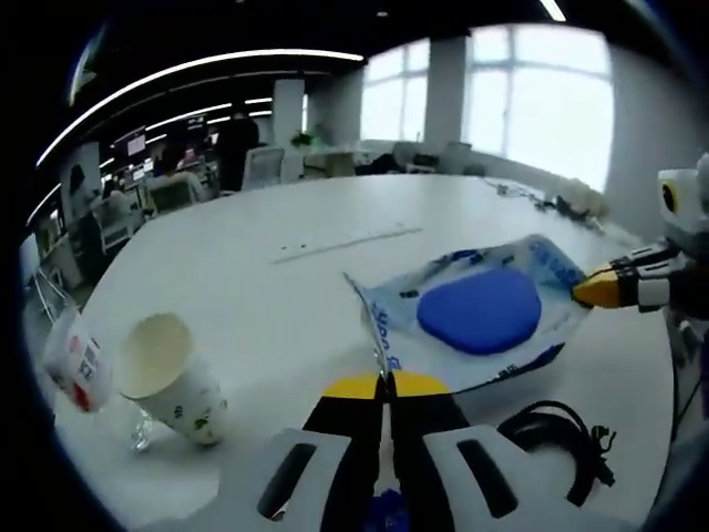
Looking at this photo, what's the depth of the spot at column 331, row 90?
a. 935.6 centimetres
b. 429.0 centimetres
b

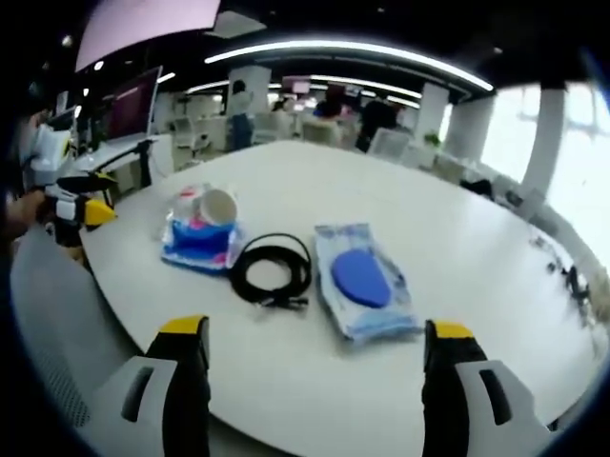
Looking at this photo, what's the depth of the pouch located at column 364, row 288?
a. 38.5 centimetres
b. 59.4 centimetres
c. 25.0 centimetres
c

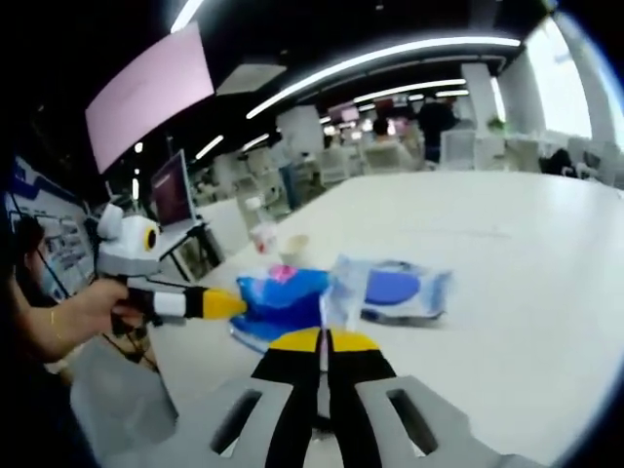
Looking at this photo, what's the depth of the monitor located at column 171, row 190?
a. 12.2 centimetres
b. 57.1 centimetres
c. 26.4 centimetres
b

